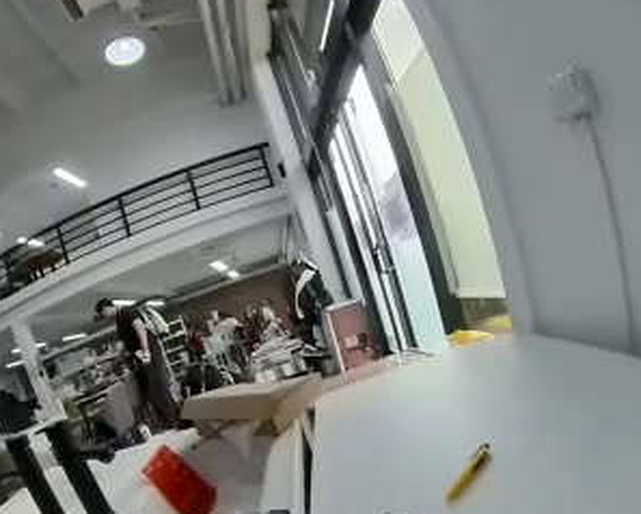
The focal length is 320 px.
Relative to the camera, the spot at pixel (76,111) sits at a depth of 17.1 ft.
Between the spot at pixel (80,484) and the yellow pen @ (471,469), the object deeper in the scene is the spot at pixel (80,484).
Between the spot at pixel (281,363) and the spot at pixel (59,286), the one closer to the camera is the spot at pixel (281,363).
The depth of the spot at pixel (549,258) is 2.3 ft.
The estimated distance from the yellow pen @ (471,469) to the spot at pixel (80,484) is 1.9 ft.
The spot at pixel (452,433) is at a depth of 1.3 ft.
